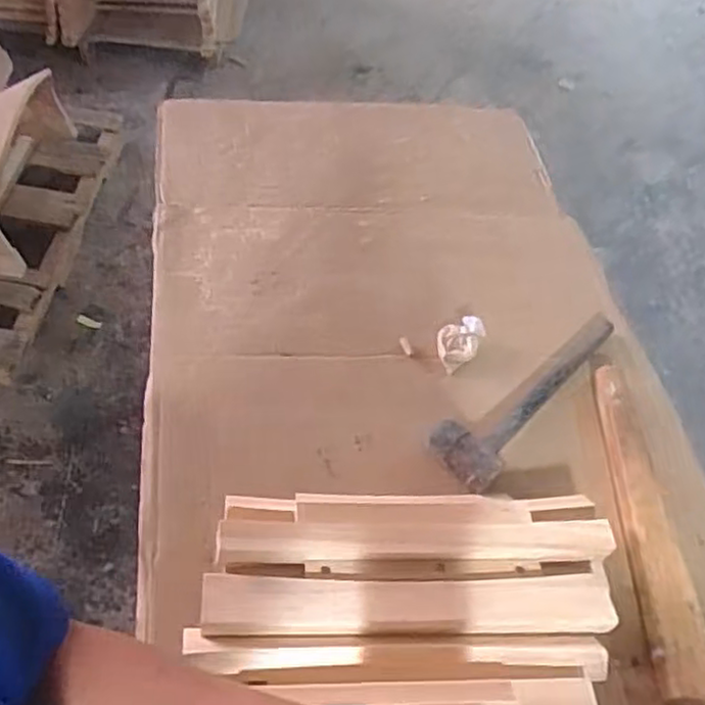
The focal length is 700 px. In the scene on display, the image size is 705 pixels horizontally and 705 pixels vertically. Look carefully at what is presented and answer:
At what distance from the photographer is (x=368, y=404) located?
81.9 centimetres

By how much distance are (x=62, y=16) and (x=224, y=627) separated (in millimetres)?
2174

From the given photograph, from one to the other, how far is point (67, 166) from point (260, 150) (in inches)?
43.75

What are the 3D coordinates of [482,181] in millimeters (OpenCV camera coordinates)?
(200, -269, 1127)

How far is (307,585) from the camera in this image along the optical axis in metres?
0.644

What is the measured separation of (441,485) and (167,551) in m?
0.295

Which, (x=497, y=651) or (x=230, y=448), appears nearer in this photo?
(x=497, y=651)

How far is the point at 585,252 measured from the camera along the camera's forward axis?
3.471 feet

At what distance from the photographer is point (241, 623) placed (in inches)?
24.13

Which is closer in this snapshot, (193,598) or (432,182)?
(193,598)

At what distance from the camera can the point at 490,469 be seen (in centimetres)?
77.4

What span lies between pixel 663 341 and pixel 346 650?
5.758 feet

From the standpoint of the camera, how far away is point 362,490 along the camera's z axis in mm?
759

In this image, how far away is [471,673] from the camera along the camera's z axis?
2.112ft

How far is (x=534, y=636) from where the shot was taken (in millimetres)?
671

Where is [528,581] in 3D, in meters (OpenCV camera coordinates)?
(0.161, 0.213, 0.689)

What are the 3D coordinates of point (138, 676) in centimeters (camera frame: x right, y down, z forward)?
(-12.2, 18.4, 39.4)

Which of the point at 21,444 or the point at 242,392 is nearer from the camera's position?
the point at 242,392

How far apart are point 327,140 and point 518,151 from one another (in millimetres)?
318

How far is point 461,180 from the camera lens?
3.660ft

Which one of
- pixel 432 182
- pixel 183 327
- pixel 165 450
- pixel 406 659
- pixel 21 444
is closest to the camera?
pixel 406 659

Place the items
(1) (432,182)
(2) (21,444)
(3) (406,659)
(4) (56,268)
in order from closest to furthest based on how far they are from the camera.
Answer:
(3) (406,659) → (1) (432,182) → (2) (21,444) → (4) (56,268)

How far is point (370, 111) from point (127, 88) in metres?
1.490
